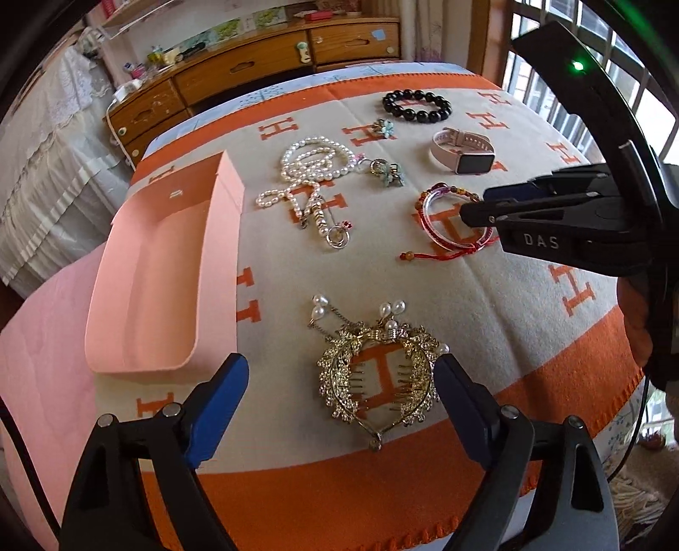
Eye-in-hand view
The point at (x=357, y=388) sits 6 inches from the camera.
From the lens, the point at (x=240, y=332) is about 7 inches away.
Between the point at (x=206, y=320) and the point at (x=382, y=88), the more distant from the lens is the point at (x=382, y=88).
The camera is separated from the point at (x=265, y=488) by 5 inches.
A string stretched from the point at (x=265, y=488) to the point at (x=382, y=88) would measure 18 inches.
